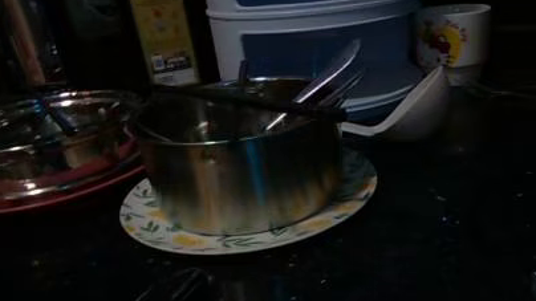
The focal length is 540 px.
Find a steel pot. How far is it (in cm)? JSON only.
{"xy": [227, 177], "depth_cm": 33.1}
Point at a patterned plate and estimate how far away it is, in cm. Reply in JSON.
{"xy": [143, 223], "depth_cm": 37.4}
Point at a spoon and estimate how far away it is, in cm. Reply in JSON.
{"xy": [341, 61], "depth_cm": 40.7}
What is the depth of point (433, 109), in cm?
45.0
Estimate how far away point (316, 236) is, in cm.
35.0
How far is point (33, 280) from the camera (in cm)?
33.7
